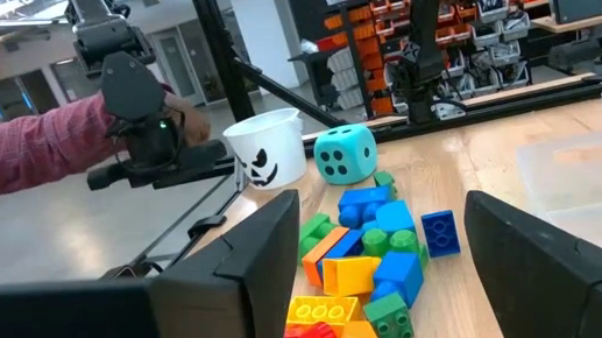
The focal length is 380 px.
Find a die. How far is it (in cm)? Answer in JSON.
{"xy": [346, 145], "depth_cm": 59.4}
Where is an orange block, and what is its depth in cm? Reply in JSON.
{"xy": [320, 250], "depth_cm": 39.7}
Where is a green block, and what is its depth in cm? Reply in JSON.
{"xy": [386, 312], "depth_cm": 29.7}
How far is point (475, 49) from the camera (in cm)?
231.7
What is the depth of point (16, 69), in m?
4.637
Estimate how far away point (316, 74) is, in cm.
358.8
